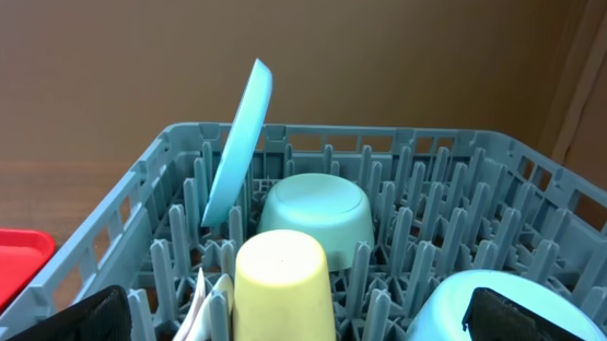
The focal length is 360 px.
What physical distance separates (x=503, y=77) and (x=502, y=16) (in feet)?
0.32

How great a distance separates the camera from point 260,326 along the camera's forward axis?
211mm

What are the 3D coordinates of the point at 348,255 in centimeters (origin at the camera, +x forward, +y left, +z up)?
(31.3, -3.9, -7.5)

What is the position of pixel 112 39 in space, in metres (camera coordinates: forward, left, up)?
(0.530, 0.289, 0.197)

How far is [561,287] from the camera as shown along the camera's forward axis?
0.35m

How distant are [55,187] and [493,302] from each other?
0.60 meters

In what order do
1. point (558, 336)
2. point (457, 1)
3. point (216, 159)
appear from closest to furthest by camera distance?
point (558, 336) → point (216, 159) → point (457, 1)

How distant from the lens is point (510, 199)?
19.40 inches

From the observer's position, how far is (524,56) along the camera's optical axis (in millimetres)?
600

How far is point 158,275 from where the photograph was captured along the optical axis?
27.1 centimetres

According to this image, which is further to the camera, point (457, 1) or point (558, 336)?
point (457, 1)

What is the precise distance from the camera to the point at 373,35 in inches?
22.17

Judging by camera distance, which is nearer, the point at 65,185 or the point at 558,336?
the point at 558,336

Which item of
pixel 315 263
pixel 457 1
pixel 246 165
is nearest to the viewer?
pixel 315 263

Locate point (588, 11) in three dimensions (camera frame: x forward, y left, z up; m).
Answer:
(0.576, -0.461, 0.257)

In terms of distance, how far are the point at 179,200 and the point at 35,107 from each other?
32.2cm

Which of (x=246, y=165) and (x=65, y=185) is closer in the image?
(x=246, y=165)

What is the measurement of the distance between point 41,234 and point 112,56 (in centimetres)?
29.2

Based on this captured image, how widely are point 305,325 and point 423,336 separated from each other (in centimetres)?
7.7

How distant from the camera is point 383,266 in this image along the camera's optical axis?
0.37 meters

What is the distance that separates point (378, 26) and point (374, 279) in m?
0.40

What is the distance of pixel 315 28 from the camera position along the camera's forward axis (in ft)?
1.81

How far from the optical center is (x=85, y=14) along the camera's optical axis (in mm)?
513
